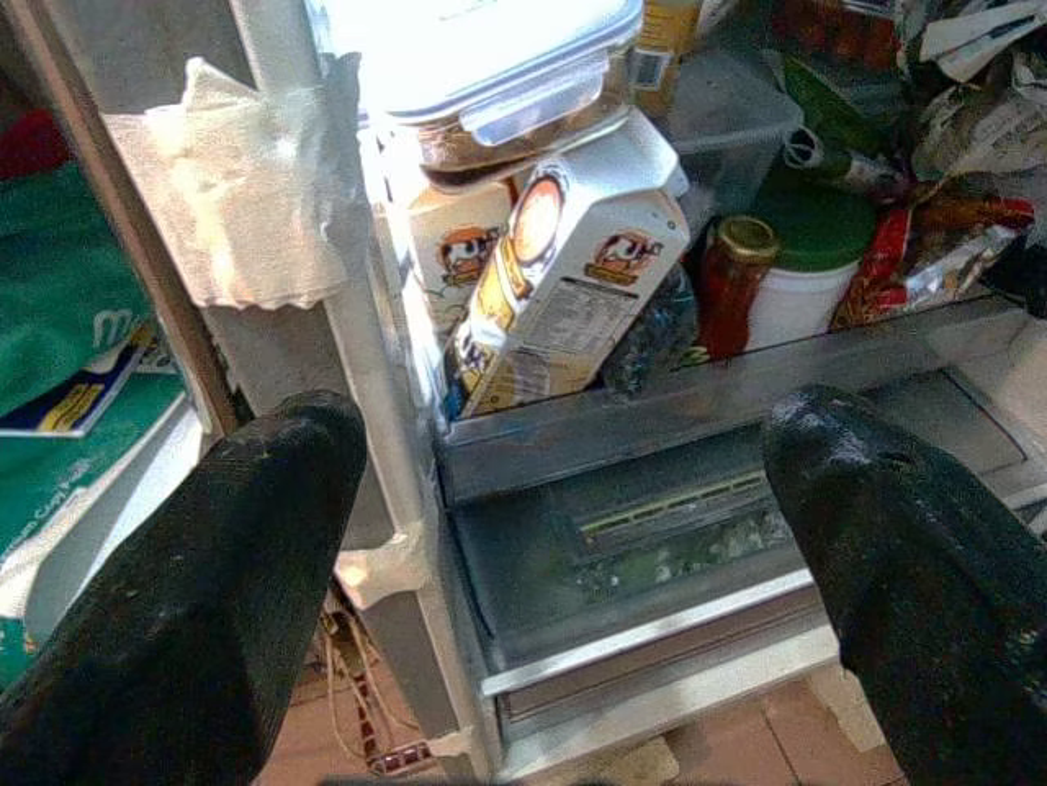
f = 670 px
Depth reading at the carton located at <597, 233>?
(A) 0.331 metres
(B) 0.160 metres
(A) 0.331 metres
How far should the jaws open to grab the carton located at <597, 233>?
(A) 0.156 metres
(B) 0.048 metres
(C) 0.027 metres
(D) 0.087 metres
(D) 0.087 metres
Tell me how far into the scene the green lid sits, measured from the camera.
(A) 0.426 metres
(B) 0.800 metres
(A) 0.426 metres
